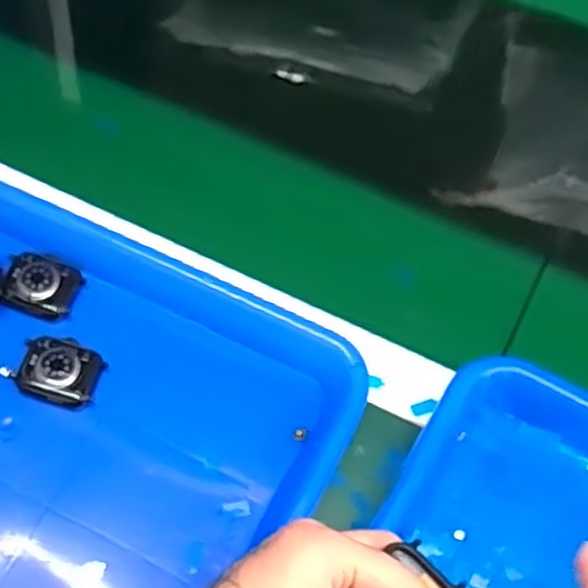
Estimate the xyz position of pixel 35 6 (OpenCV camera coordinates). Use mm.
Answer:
(-294, -312, 864)

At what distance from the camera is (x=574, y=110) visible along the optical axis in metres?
0.939

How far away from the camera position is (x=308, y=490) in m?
0.361

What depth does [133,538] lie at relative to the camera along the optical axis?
1.147ft

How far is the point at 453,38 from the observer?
32.21 inches

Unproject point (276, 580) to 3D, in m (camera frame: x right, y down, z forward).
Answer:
(-0.006, 0.102, 0.248)

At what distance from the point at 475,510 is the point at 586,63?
653mm

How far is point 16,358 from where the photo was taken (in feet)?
1.289

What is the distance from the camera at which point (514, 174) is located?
1.007 m

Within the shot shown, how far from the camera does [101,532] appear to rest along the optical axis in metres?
0.349

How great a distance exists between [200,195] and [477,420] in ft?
1.235

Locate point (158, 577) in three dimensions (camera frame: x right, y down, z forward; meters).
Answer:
(-0.067, 0.141, 0.339)

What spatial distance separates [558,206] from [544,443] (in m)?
0.639

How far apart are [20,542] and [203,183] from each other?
1.385 feet

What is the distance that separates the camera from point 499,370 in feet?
1.329

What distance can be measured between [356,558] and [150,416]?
6.68 inches

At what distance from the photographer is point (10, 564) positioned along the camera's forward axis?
33.3 cm
